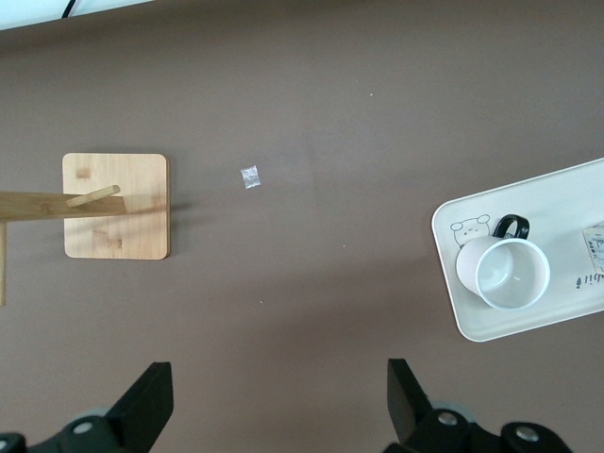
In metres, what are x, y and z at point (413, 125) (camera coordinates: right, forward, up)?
(0.161, 0.540, 0.155)

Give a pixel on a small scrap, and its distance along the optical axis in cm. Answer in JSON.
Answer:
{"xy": [249, 176], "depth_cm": 55.2}

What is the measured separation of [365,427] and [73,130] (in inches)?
25.45

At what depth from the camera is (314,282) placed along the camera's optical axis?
560 mm

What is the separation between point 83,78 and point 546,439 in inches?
26.40

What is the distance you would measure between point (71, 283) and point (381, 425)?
0.538 meters

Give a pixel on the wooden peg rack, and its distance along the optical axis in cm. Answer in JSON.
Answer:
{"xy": [115, 205], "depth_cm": 52.5}

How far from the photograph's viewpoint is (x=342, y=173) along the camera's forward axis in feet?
1.797

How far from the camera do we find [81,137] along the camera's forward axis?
0.557m

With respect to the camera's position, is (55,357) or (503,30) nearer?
(503,30)

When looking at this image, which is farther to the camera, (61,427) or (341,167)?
(61,427)

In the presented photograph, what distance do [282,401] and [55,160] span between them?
20.28 inches

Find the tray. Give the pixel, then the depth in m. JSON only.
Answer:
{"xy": [557, 203], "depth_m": 0.540}

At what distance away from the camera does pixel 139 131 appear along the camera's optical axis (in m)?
0.553

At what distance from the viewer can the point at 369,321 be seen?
0.561 m

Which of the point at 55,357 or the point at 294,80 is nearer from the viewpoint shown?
the point at 294,80

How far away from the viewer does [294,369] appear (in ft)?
1.867

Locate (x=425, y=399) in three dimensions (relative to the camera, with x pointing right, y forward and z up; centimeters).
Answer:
(3.9, 11.7, -5.4)

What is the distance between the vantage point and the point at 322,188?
1.805 feet

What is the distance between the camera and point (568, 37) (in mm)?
525
